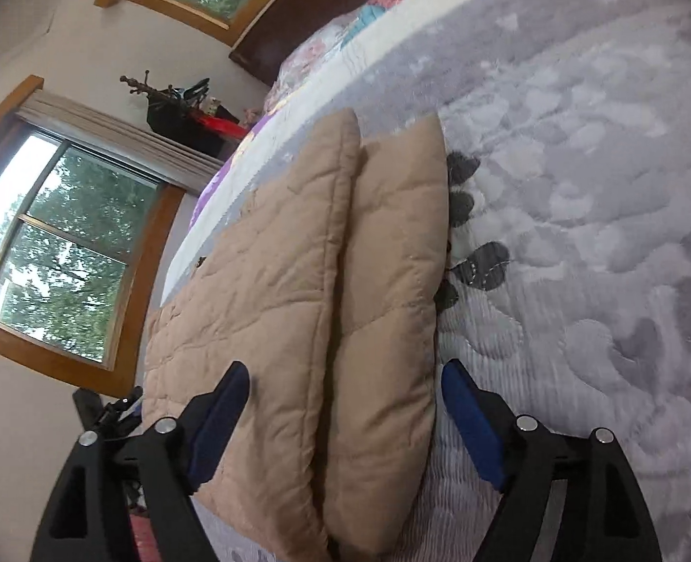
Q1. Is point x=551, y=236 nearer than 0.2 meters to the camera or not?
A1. Yes

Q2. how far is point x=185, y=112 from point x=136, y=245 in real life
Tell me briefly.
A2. distance from point x=136, y=245 to point x=185, y=112 is roughly 1.05 meters

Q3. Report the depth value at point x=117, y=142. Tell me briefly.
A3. Point x=117, y=142 is at a depth of 1.42 meters.

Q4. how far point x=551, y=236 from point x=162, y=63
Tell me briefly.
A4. A straight line from point x=551, y=236 to point x=162, y=63 would be 2.87 meters long.

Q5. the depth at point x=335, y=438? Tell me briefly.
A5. From where the picture was taken, point x=335, y=438 is about 0.11 meters away.

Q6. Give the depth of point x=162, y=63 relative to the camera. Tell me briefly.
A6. The depth of point x=162, y=63 is 1.64 meters.

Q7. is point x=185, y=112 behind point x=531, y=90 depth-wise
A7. Yes

